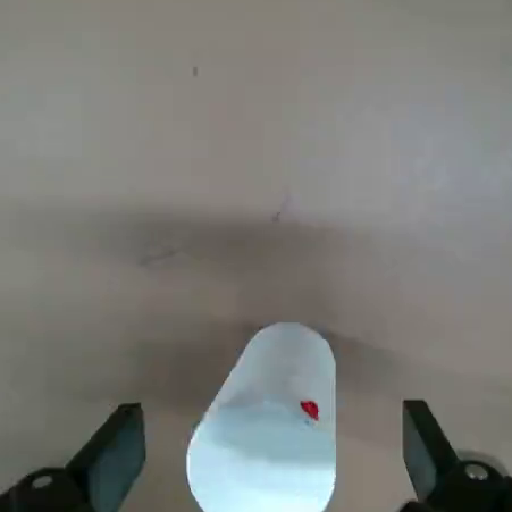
(1) How much should the hand move in the plane perpendicular to the gripper's axis to point right at the tall white cylindrical lid located at x=260, y=455? Tell me briefly.
Solution: Approximately 7 mm to the left and 25 mm down.
(2) Please estimate how far the tall white cylindrical lid located at x=260, y=455 lies ahead of the gripper tips along its pointing axis. Tell me briefly.
Solution: 9 mm in the pointing direction.
